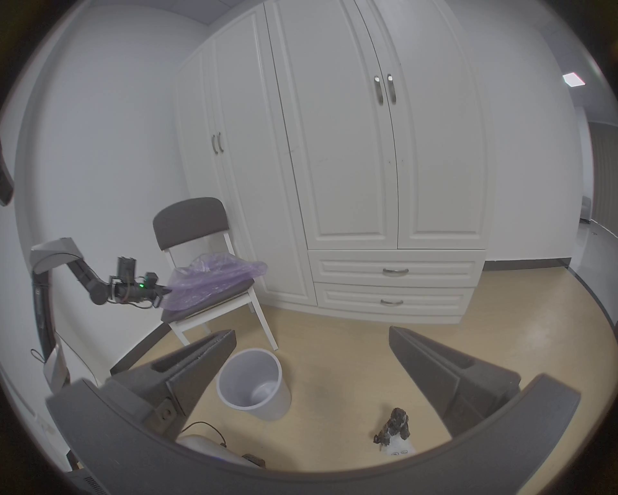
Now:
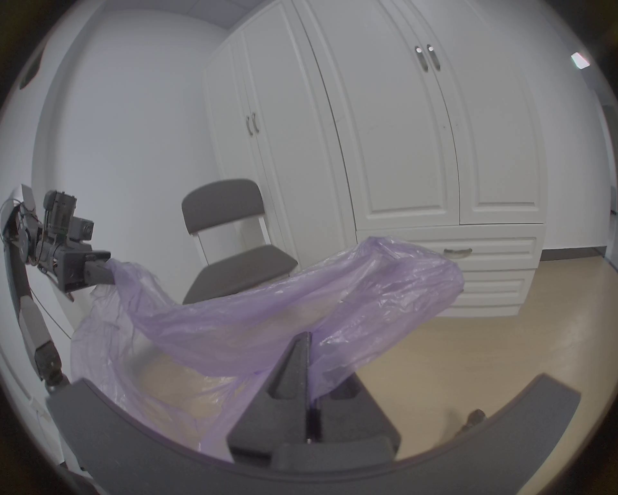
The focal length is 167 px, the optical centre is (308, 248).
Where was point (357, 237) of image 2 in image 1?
[309, 255]
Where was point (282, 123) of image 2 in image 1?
[244, 147]
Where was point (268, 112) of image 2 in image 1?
[232, 135]
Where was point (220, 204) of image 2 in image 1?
[187, 222]
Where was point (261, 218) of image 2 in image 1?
[226, 234]
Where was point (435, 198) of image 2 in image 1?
[376, 226]
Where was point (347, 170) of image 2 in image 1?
[299, 197]
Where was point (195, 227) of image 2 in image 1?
[166, 244]
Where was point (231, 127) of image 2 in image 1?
[198, 143]
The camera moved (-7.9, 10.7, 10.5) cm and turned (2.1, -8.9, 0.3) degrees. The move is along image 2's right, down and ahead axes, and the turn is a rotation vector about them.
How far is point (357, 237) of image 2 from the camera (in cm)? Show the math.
Match in image 1: (309, 255)
Lens distortion: small
Corrected for the turn = (309, 255) rotated by (-2.1, 8.9, -0.3) degrees = (335, 261)
Disparity in y = 261 - 237 = 24 px
Pixels from centre = 261 - 248 = 13 px
Depth = (focal length · move down - pixels from centre · move ahead) / disparity = (167 · 10.7 - 13 · 10.5) / 24 = (1786.9 - 136.5) / 24 = 1650.4 / 24 = 68.8 cm
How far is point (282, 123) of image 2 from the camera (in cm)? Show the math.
Match in image 1: (244, 147)
Lens distortion: too large to triangulate
Estimated depth ≈ 63.1 cm
